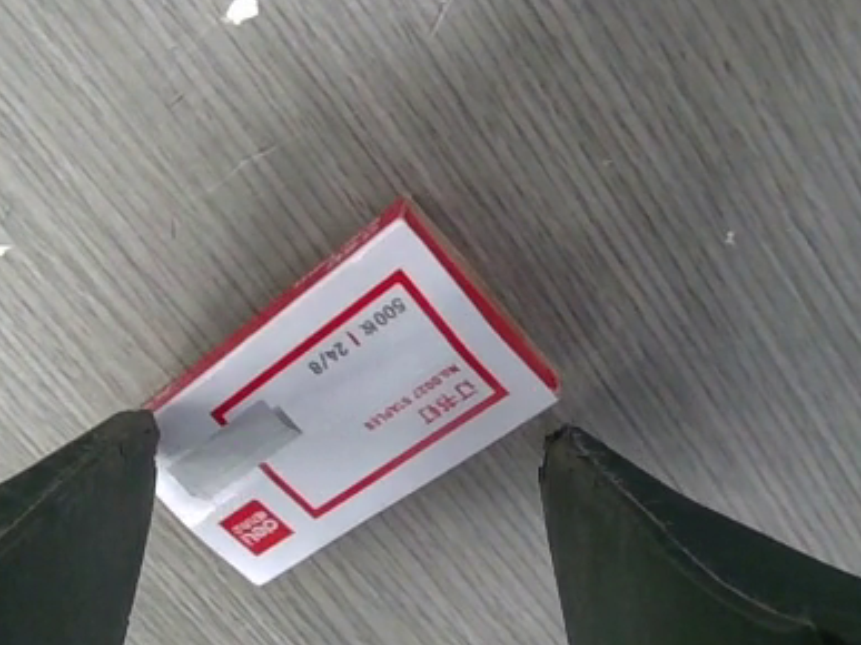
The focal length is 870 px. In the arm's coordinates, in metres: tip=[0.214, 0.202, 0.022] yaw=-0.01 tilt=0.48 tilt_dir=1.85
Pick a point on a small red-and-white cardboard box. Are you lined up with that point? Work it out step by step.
Small red-and-white cardboard box: pixel (386, 368)
Spot straight below the gripper: (345, 437)
Gap right in the picture ≈ 0.008 m
Gap up in the picture ≈ 0.016 m
Picture right, in the arm's axes = (cos(yaw), sin(yaw)) = (cos(-0.01), sin(-0.01)) = (1.000, -0.010)
Picture up, in the arm's axes = (-sin(yaw), cos(yaw)) = (0.010, 1.000)
Move = gap right × picture right + gap up × picture up = 0.008 × (1.000, -0.010) + 0.016 × (0.010, 1.000) = (0.008, 0.016) m
New position = tip + move = (0.214, 0.202) + (0.008, 0.016) = (0.222, 0.218) m
Distance to move = √(0.008² + 0.016²) = 0.018 m
Lined up (within 0.02 m)? 0.018 < 0.02, so yes
